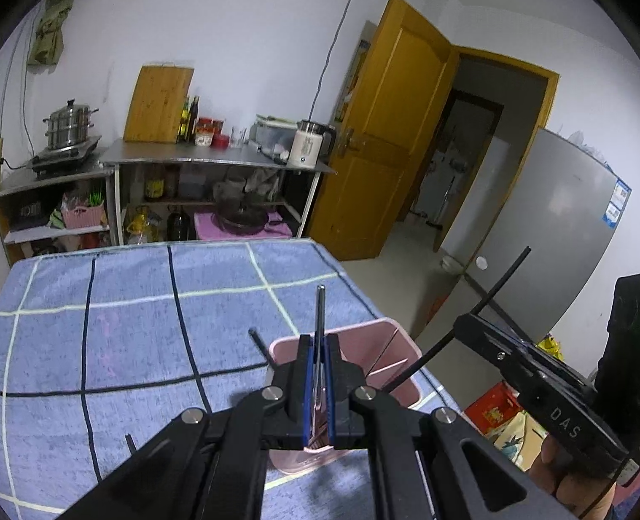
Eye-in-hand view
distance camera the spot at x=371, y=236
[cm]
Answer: Approx. 205 cm.
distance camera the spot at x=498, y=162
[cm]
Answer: Approx. 214 cm.
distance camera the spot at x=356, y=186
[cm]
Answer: Approx. 164 cm.
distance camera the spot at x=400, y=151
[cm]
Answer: Approx. 164 cm.
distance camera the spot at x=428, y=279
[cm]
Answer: Approx. 229 cm.
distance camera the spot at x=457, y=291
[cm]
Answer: Approx. 108 cm.
